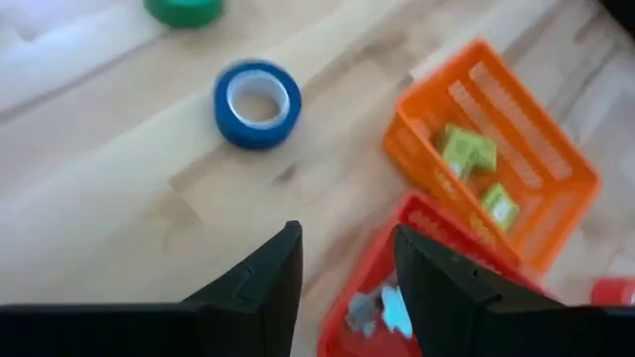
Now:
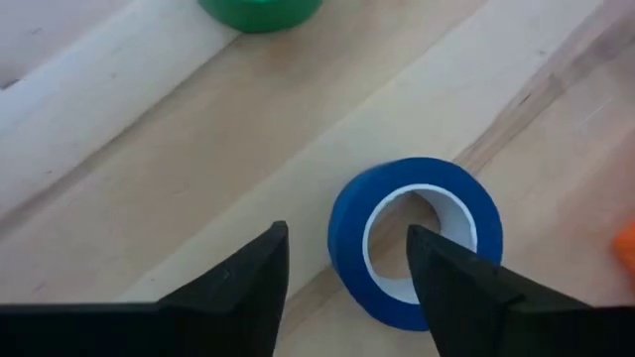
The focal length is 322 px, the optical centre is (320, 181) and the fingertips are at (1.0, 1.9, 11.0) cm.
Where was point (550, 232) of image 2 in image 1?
[349, 138]
